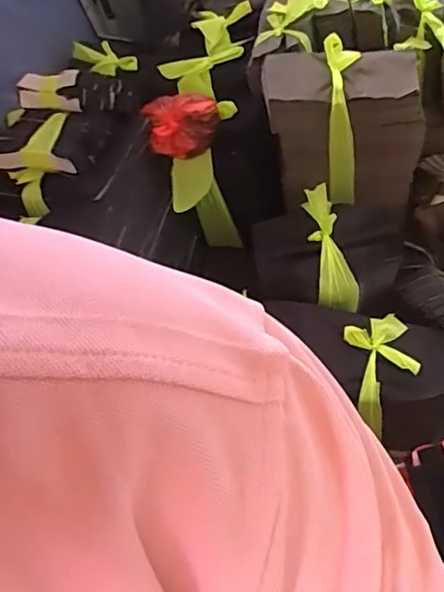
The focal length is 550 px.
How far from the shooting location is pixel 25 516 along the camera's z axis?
13.3 centimetres

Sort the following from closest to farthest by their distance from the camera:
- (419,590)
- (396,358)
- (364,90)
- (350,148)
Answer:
(419,590) → (396,358) → (364,90) → (350,148)

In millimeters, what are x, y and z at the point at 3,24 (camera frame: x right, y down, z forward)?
(-506, -647, 1395)

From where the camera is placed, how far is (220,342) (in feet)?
0.506

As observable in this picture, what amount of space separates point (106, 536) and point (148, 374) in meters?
0.037

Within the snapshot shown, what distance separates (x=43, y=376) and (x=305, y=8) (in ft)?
4.779

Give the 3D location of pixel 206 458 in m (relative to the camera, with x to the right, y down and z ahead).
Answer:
(-0.003, 0.039, 0.139)

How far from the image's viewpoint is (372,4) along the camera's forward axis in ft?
4.367

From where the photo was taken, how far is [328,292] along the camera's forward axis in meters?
1.163

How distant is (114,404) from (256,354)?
4.1 centimetres

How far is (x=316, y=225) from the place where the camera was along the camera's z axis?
3.961 feet

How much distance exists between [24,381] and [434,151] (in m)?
1.494

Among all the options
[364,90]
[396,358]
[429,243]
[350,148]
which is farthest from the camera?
[429,243]

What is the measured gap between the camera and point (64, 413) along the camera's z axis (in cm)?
13.2

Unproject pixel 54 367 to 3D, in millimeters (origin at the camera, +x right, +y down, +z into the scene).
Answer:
(-37, 16, 134)

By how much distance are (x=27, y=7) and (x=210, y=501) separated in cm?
153.3

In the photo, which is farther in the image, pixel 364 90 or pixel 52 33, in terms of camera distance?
pixel 52 33

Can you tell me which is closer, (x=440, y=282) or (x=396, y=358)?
(x=396, y=358)

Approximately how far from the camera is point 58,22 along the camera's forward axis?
1.499 m

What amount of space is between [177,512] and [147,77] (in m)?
1.478

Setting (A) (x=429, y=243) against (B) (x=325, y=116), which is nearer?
(B) (x=325, y=116)

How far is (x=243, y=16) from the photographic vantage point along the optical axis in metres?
1.518

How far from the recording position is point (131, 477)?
0.132 metres
